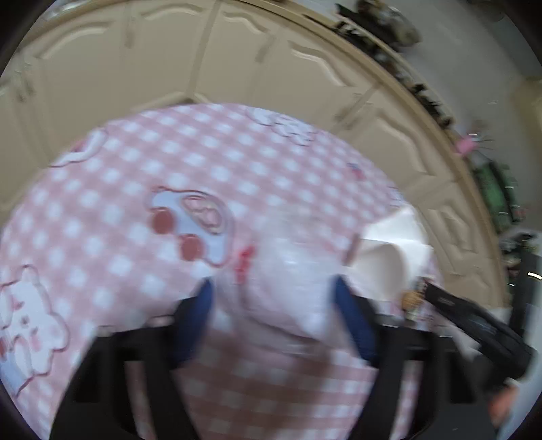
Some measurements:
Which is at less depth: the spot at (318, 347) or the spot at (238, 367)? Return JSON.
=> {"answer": "spot at (238, 367)"}
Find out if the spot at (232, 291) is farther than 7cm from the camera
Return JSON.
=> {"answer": true}
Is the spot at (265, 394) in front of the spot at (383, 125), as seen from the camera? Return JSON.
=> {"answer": true}
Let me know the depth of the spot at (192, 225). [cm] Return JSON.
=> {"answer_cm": 12.9}
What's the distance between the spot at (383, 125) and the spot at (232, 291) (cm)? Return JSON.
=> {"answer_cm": 69.6}
